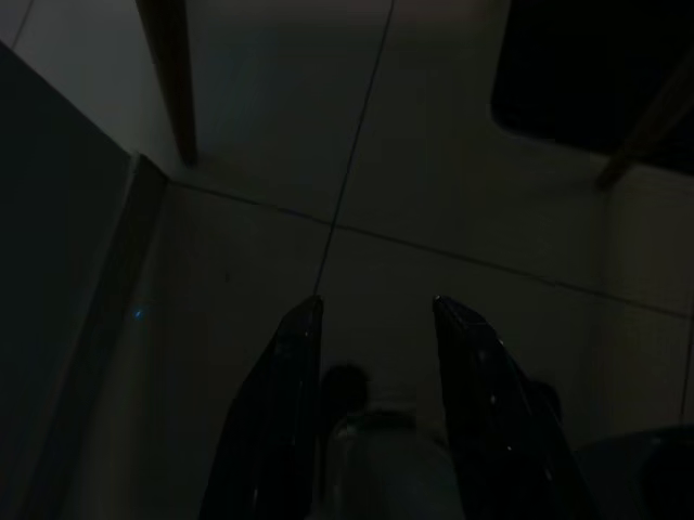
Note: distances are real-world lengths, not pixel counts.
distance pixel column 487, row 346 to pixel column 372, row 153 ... 64.7 cm
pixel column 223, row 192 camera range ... 67.9 cm
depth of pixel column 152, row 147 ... 68.2 cm
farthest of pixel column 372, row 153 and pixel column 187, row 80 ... Pixel column 372, row 153
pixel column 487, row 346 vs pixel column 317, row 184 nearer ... Pixel column 487, row 346
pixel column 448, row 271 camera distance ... 67.6 cm
